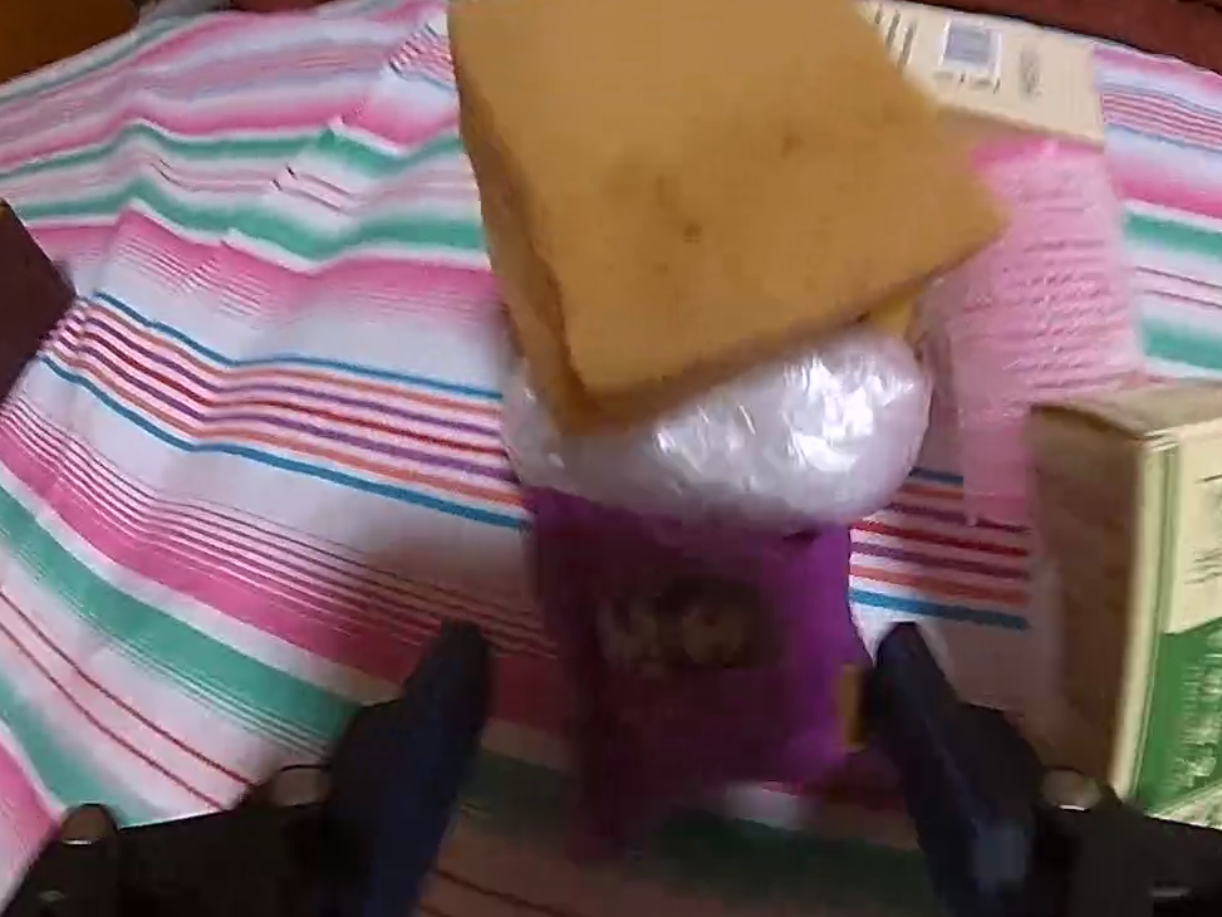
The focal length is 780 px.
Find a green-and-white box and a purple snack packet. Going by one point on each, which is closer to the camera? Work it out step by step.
Green-and-white box: pixel (1159, 490), depth ≈ 7.7 cm
Purple snack packet: pixel (713, 642), depth ≈ 11.1 cm
Compare the depths: 7.7 < 11.1
Closer: green-and-white box
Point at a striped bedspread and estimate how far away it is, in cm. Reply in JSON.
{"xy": [217, 518], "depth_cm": 16.7}
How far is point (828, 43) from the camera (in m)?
0.104
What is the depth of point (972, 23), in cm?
17.0
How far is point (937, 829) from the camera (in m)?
0.081
